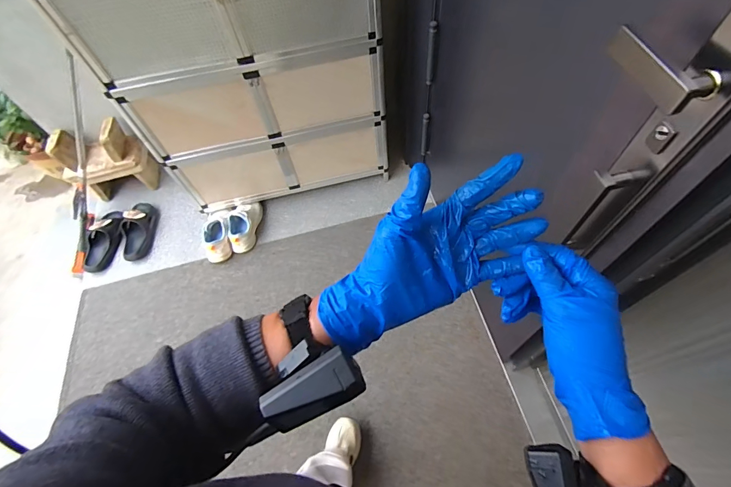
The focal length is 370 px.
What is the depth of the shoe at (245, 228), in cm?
156.5
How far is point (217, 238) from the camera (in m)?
1.504
